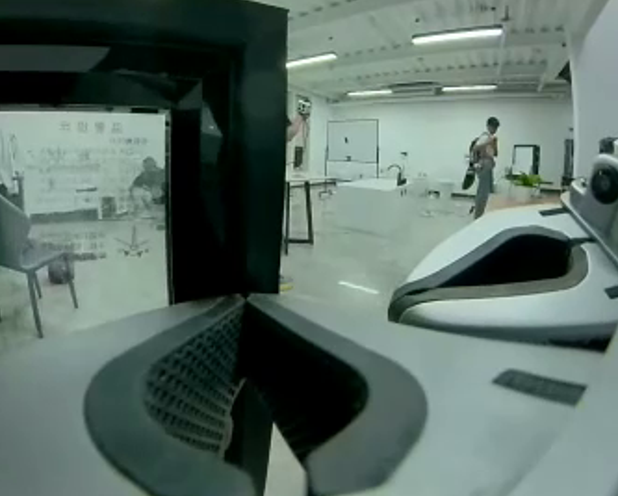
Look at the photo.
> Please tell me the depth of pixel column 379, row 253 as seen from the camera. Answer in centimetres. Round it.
318 cm.
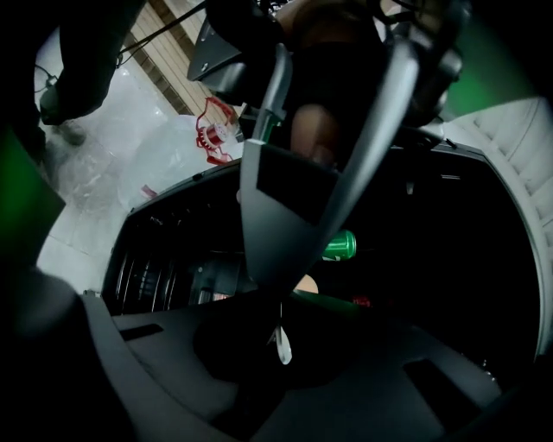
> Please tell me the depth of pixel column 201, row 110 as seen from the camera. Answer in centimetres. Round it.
60 cm.
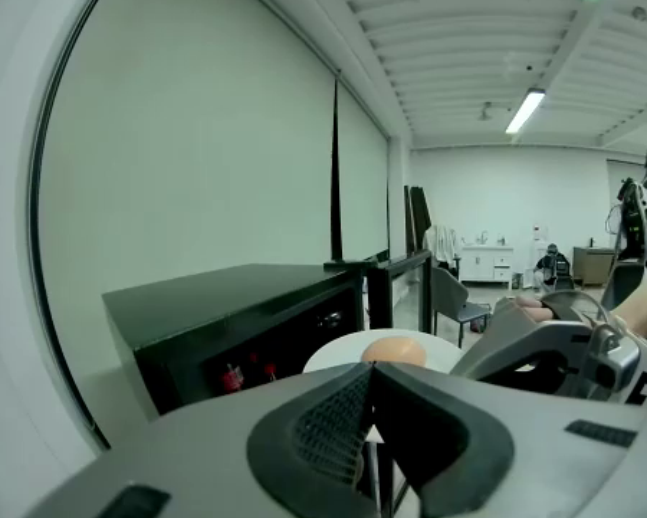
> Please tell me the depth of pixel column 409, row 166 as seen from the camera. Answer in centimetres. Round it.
385 cm.
